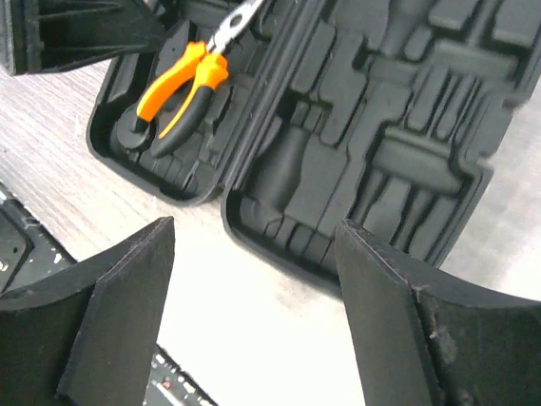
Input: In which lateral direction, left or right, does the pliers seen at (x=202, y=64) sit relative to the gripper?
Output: Pretty sure it's left.
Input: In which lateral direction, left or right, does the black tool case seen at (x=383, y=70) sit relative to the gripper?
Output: Pretty sure it's right.
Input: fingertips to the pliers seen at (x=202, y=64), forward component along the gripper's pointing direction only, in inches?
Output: Close to 6.5in.
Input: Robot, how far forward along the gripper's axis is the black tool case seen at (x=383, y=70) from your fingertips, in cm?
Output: 13.5cm.
